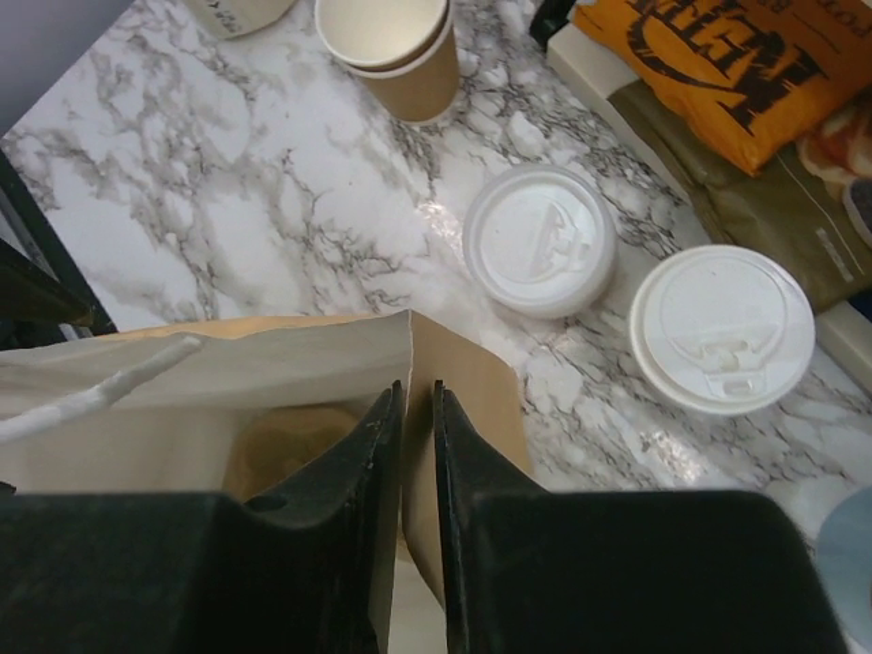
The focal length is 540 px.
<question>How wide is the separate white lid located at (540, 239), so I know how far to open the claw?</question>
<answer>10.1 centimeters</answer>
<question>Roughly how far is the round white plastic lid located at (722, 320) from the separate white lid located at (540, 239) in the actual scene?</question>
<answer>12.4 centimeters</answer>
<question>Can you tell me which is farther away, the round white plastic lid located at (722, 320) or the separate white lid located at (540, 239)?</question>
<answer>the separate white lid</answer>
